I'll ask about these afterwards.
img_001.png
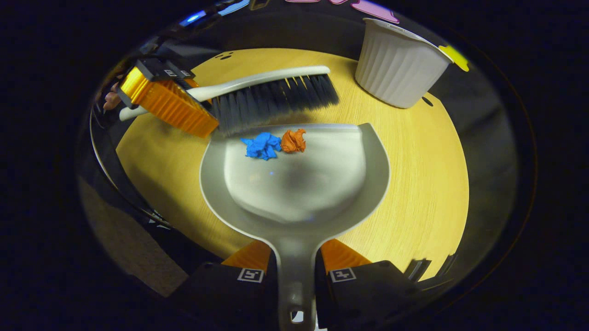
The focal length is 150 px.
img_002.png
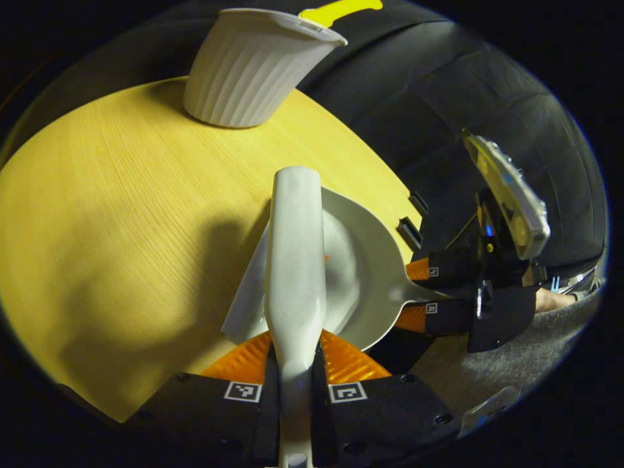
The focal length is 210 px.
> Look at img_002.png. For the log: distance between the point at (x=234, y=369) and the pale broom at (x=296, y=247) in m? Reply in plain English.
The distance is about 0.087 metres.
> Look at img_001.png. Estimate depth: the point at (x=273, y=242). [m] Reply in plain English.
0.113 metres or so.
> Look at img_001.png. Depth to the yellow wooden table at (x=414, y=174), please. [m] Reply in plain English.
The depth is 0.188 metres.
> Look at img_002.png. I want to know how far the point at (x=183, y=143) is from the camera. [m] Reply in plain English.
Roughly 0.233 metres from the viewpoint.
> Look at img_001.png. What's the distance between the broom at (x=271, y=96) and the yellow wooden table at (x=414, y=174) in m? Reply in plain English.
It comes to 0.250 metres.
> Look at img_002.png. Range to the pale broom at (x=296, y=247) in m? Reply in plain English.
It's about 0.121 metres away.
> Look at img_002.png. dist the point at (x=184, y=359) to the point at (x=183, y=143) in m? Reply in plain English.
approx 0.318 metres
